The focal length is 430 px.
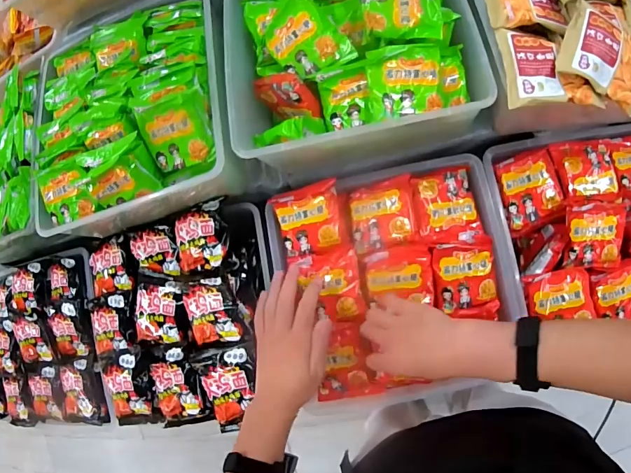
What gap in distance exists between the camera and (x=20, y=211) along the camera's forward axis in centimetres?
50.6

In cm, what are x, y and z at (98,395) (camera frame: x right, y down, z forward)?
(-36.3, 25.8, 61.0)

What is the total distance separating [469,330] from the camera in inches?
14.96

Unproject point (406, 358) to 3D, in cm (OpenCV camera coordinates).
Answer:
(9.1, 12.6, 42.2)

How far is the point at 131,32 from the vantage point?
50.6 centimetres

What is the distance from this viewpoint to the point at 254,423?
0.445 metres

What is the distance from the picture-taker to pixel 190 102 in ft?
1.476

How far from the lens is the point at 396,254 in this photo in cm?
53.9

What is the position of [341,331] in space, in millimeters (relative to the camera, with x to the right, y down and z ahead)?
(32, 121, 539)

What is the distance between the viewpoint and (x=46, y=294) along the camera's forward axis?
0.646m

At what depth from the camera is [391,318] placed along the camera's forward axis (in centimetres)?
46.9

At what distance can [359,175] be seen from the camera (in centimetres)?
59.2

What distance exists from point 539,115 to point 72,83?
0.678m
